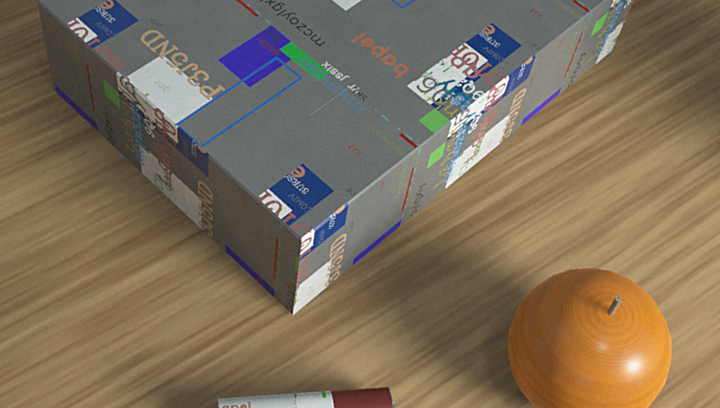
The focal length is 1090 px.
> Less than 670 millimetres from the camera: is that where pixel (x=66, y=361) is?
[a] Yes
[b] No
a
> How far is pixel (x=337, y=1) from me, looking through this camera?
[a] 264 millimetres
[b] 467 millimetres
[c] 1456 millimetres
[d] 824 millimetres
b
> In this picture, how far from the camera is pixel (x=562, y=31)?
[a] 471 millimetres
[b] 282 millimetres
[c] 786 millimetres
a
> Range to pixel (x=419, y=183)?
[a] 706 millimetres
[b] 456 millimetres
b
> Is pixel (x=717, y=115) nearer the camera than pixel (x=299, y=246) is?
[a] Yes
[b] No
b
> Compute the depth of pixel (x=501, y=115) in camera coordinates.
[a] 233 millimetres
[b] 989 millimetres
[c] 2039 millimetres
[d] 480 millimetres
d
